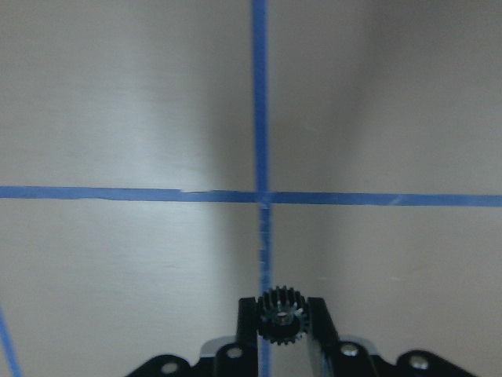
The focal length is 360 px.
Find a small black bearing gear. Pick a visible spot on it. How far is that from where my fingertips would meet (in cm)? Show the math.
Where the fingertips would meet: pixel (281, 320), depth ≈ 16.0 cm
Small black bearing gear: pixel (283, 312), depth ≈ 15.0 cm
Forward = object depth - fingertip depth = 15.0 - 16.0 = -1.0 cm
Right of the fingertips ≈ 0.0 cm
Down from the fingertips ≈ -0.7 cm
Total distance = sqrt(forward^2 + right^2 + down^2) = sqrt((-1.0)^2 + 0.0^2 + (-0.7)^2) = 1.2 cm
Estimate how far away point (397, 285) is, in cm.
32.9
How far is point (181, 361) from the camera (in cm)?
10.8
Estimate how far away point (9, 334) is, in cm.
35.4
